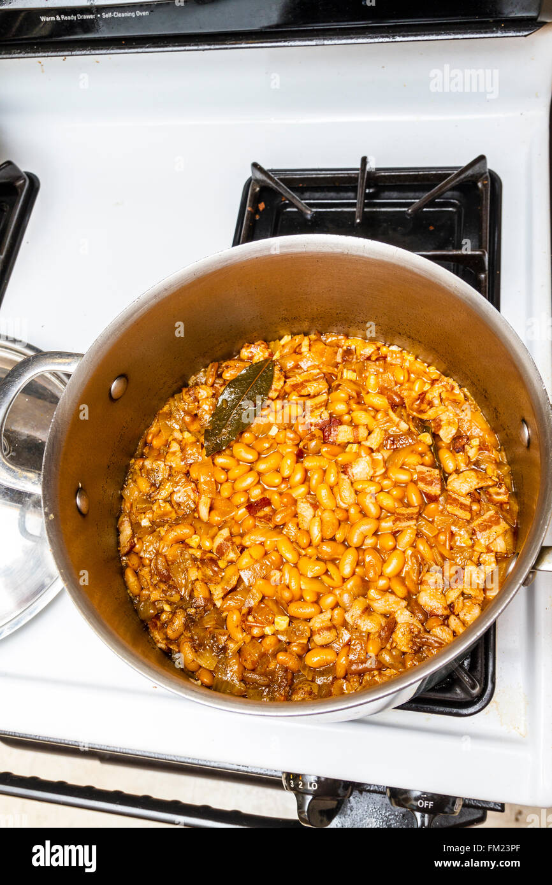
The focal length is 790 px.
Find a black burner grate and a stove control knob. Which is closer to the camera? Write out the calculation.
Black burner grate: at (424, 231), depth: about 55.8 cm
Stove control knob: at (424, 803), depth: about 48.8 cm
Depths: 48.8 < 55.8
Closer: stove control knob
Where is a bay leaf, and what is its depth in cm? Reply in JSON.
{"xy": [238, 405], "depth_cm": 54.3}
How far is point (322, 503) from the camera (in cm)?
51.4
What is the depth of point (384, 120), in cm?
59.8
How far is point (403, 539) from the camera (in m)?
0.50
